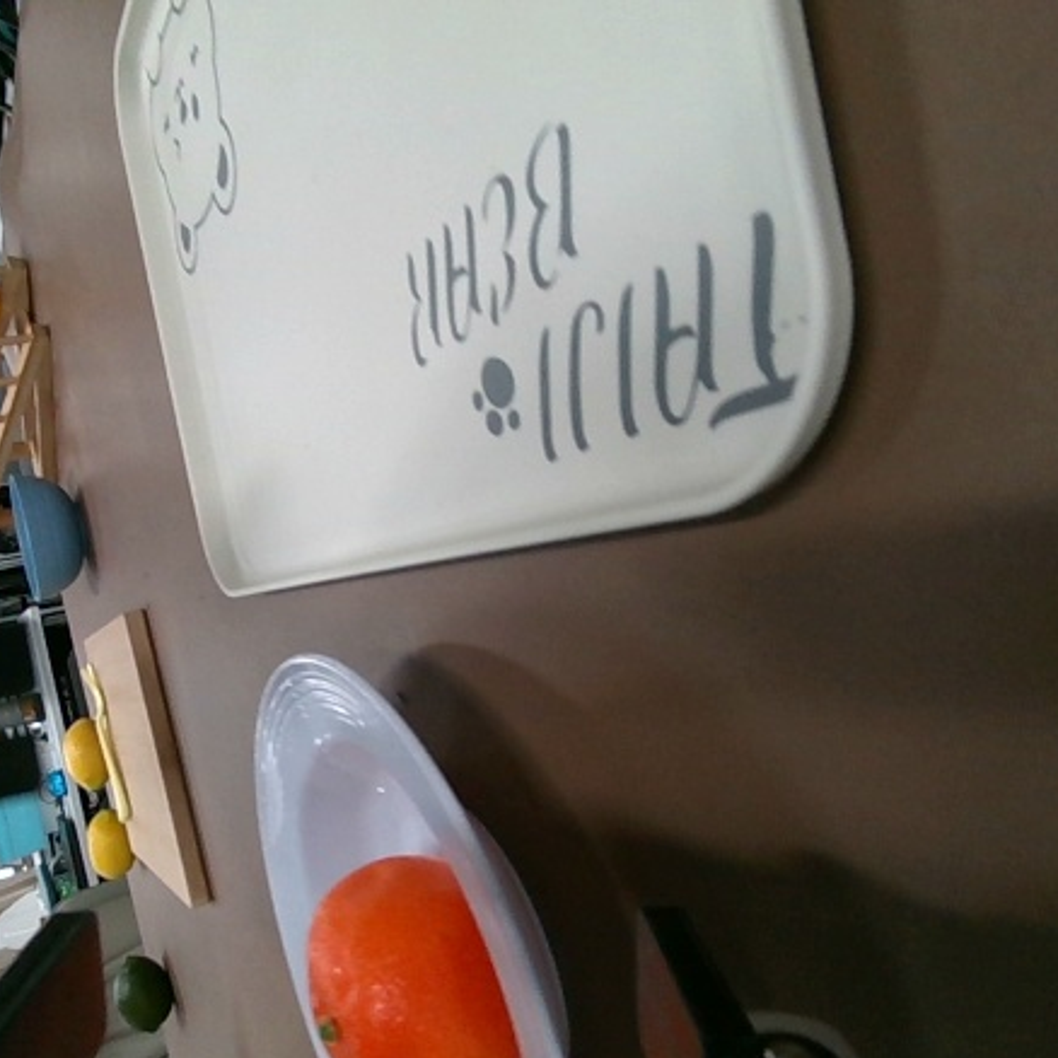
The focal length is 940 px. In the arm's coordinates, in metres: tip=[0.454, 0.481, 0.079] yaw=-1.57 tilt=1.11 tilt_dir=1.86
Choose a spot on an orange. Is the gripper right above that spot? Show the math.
Orange: at (414, 1025)
Spot straight below the gripper: (705, 800)
Gap right in the picture ≈ -0.049 m
Gap up in the picture ≈ -0.085 m
Picture right, in the arm's axes = (cos(yaw), sin(yaw)) = (cos(-1.57), sin(-1.57)) = (0.001, -1.000)
Picture up, in the arm's axes = (-sin(yaw), cos(yaw)) = (1.000, 0.001)
Move = gap right × picture right + gap up × picture up = -0.049 × (0.001, -1.000) + (-0.085) × (1.000, 0.001) = (-0.085, 0.049) m
Target = tip + move = (0.454, 0.481) + (-0.085, 0.049) = (0.369, 0.530) m
Length of the move = √((-0.085)² + 0.049²) = 0.098 m
Lined up (within 0.02 m)? 0.098 ≥ 0.02, so no
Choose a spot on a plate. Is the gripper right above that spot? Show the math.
Plate: at (356, 795)
Spot straight below the gripper: (705, 800)
Gap right in the picture ≈ -0.145 m
Gap up in the picture ≈ -0.078 m
Picture right, in the arm's axes = (cos(yaw), sin(yaw)) = (cos(-1.57), sin(-1.57)) = (0.001, -1.000)
Picture up, in the arm's axes = (-sin(yaw), cos(yaw)) = (1.000, 0.001)
Move = gap right × picture right + gap up × picture up = -0.145 × (0.001, -1.000) + (-0.078) × (1.000, 0.001) = (-0.078, 0.145) m
Target = tip + move = (0.454, 0.481) + (-0.078, 0.145) = (0.376, 0.626) m
Length of the move = √((-0.078)² + 0.145²) = 0.165 m
Lined up (within 0.02 m)? 0.165 ≥ 0.02, so no
